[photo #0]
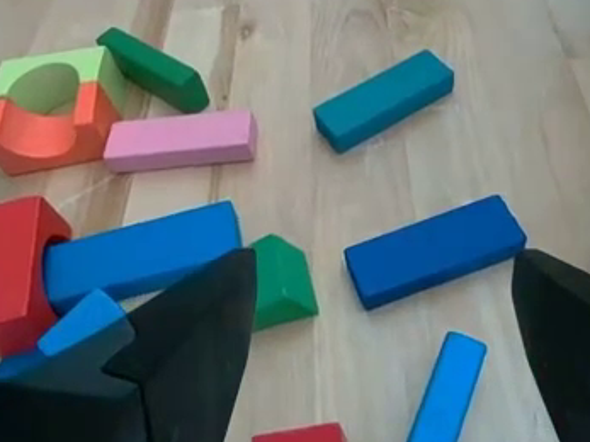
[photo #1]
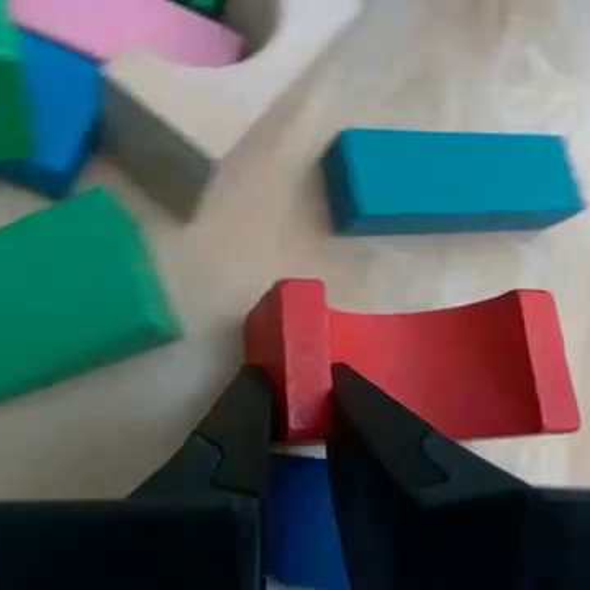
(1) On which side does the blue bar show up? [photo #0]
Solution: right
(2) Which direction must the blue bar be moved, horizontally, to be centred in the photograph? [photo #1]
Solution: left
